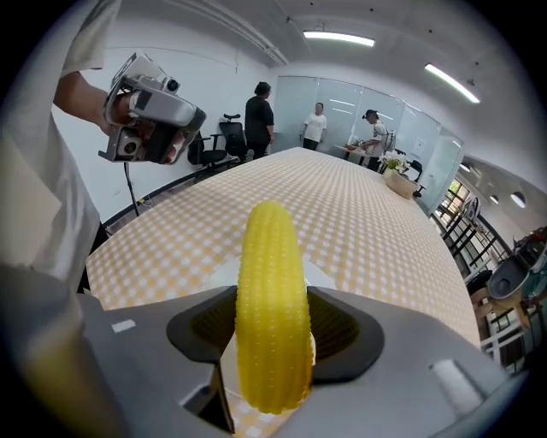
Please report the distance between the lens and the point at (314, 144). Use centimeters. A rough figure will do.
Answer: 269 cm
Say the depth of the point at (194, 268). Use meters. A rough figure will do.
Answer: 0.15 m
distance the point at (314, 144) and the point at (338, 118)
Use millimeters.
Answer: 955 mm
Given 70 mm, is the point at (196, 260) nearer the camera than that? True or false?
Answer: False
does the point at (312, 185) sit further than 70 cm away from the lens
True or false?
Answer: False
